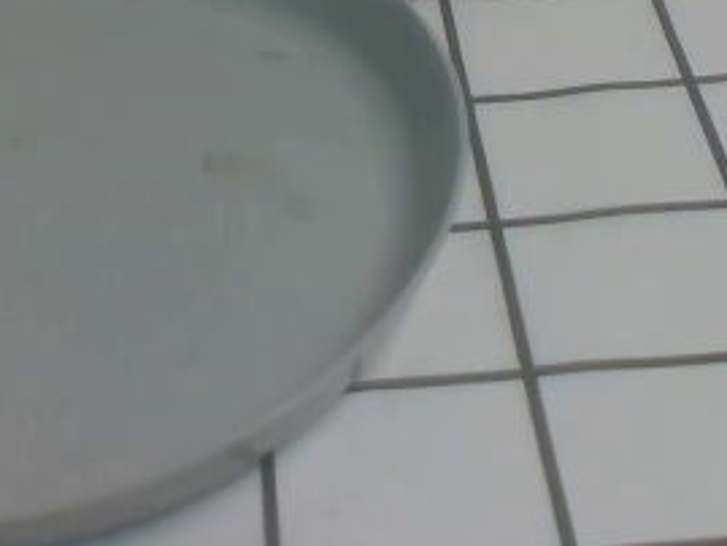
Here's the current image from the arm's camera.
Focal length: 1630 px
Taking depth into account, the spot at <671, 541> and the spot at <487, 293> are 6.3 cm apart.
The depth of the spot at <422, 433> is 28.8 cm.
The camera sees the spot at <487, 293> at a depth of 31.1 cm.
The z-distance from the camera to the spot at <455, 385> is 29.5 cm.
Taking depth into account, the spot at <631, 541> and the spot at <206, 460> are 7.0 cm apart.
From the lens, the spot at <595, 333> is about 30.2 cm away.
